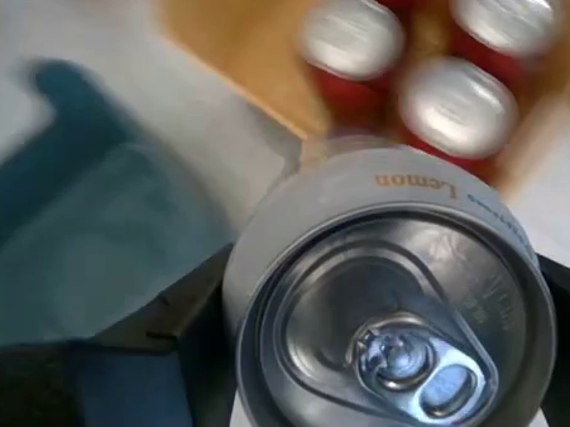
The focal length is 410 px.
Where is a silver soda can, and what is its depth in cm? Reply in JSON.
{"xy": [391, 318], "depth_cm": 7.1}
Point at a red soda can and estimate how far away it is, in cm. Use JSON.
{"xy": [506, 17], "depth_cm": 24.5}
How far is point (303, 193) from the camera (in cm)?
7.9
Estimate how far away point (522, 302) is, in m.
0.08
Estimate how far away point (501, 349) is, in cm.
7.8
